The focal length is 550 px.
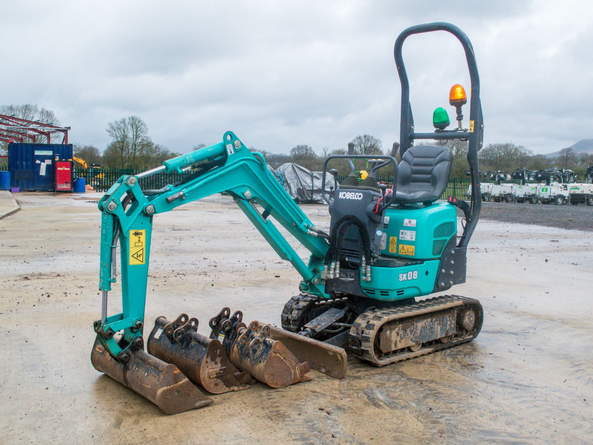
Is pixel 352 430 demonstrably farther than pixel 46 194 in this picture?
No

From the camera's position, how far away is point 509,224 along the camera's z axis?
66.0ft

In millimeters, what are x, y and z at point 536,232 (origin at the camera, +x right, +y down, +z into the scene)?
(7592, 303, 17375)

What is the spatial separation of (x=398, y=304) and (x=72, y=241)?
904 cm

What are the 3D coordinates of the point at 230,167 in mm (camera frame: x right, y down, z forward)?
(-551, -465, 4606)

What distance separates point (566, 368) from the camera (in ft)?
17.1

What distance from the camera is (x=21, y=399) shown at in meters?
4.13

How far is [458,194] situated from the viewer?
3744 cm

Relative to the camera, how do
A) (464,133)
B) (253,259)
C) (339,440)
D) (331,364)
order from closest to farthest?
(339,440) → (331,364) → (464,133) → (253,259)

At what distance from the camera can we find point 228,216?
19.8 meters

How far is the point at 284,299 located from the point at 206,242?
568cm

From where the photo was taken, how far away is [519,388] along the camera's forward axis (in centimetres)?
465

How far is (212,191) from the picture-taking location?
14.9 ft

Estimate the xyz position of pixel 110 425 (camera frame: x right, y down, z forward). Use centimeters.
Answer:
(-127, 139, 374)

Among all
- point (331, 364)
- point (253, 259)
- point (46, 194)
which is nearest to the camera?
point (331, 364)

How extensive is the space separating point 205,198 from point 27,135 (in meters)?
14.8

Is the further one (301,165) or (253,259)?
(301,165)

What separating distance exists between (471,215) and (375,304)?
1.47m

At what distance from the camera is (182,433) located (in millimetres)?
3636

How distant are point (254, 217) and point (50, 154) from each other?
99.1 ft

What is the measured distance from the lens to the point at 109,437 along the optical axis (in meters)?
3.58

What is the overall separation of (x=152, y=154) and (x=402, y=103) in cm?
4346
